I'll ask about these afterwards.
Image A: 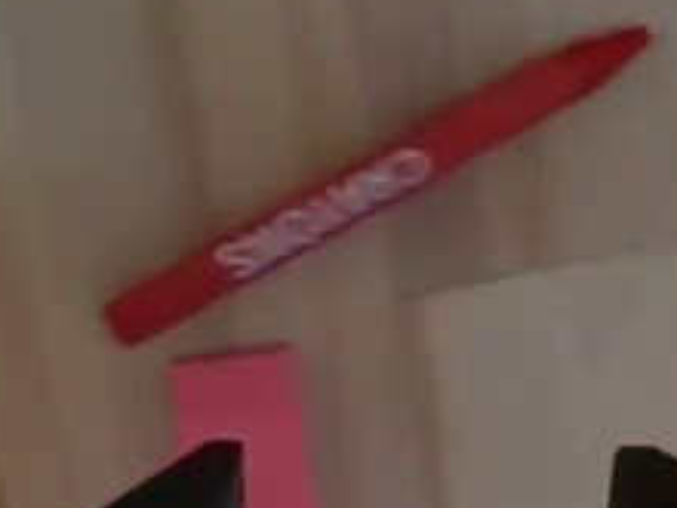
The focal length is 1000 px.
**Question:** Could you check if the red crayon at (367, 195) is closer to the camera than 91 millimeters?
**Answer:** No

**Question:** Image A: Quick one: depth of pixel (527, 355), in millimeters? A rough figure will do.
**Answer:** Around 159 millimeters.

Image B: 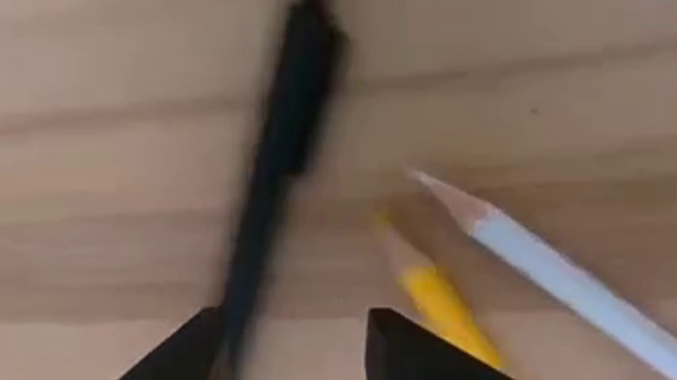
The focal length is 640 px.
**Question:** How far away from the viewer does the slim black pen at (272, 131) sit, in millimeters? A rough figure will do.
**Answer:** I'd say 124 millimeters.

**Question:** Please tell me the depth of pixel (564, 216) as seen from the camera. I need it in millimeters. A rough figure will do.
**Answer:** Somewhere near 130 millimeters.

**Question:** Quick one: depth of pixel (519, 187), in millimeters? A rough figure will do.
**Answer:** 129 millimeters.

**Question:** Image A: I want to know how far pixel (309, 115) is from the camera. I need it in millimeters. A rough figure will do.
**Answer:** Roughly 145 millimeters.

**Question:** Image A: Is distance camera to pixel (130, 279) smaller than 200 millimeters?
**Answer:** Yes

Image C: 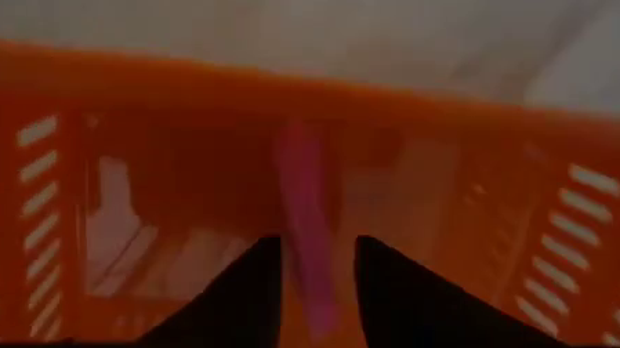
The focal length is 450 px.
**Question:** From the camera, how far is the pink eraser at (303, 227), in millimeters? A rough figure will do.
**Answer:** 121 millimeters or so.

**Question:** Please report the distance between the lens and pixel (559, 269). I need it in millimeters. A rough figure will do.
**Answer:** I'd estimate 112 millimeters.

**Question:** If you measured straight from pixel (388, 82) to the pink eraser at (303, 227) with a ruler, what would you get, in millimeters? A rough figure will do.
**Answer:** Approximately 44 millimeters.

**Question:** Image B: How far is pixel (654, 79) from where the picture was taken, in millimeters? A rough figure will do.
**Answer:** Around 121 millimeters.

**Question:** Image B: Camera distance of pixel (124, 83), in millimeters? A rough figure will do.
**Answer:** I'd say 133 millimeters.

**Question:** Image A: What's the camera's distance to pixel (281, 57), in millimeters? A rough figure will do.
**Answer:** 142 millimeters from the camera.

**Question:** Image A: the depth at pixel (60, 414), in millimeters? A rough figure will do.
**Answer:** That's 153 millimeters.

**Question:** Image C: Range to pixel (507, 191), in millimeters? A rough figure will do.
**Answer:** It's roughly 123 millimeters from the lens.

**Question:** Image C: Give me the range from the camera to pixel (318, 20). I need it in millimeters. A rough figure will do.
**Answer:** About 105 millimeters from the camera.

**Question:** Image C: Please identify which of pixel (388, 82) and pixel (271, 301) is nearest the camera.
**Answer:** That's pixel (271, 301).

